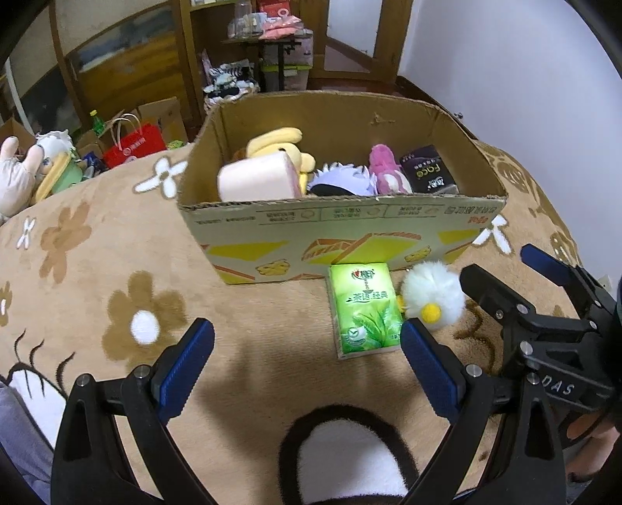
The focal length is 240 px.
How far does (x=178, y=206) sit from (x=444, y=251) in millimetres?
218

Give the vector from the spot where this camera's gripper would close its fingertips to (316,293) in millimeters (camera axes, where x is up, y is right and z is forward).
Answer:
(0, 8, 82)

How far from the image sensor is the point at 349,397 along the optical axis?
0.168m

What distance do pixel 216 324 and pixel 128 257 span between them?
0.143 meters

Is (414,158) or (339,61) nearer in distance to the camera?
(414,158)

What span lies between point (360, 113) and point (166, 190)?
10.06 inches

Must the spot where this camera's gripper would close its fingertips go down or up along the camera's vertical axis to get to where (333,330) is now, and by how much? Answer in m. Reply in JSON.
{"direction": "down", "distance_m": 0.031}

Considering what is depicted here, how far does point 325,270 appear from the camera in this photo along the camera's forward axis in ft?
0.672

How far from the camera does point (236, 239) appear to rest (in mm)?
150

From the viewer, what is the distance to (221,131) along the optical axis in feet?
0.669

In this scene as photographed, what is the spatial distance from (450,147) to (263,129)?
0.200 m

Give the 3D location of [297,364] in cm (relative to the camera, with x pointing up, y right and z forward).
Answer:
(-9.1, -0.8, 18.1)

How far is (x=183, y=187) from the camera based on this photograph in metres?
0.127

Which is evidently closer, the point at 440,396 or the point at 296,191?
the point at 440,396

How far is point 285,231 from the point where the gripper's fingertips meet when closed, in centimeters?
5.4

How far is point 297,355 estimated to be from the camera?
7.29 inches

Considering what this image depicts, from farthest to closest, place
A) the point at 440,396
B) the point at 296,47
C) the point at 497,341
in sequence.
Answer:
1. the point at 296,47
2. the point at 497,341
3. the point at 440,396

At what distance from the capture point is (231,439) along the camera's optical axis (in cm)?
14.4

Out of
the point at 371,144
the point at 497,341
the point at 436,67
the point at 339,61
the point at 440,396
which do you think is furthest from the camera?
the point at 339,61

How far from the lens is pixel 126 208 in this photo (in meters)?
0.257

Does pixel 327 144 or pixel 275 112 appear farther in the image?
pixel 327 144

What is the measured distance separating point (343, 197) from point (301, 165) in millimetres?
118

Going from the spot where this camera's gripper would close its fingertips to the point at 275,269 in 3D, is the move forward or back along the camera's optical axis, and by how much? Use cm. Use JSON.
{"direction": "forward", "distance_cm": 6.3}

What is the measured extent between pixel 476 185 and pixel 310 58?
1.392 meters

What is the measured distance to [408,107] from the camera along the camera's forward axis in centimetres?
20.8

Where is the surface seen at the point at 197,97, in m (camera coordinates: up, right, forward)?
(0.785, -0.553, 0.922)

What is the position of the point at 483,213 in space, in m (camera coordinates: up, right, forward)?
(0.031, 0.136, 0.148)
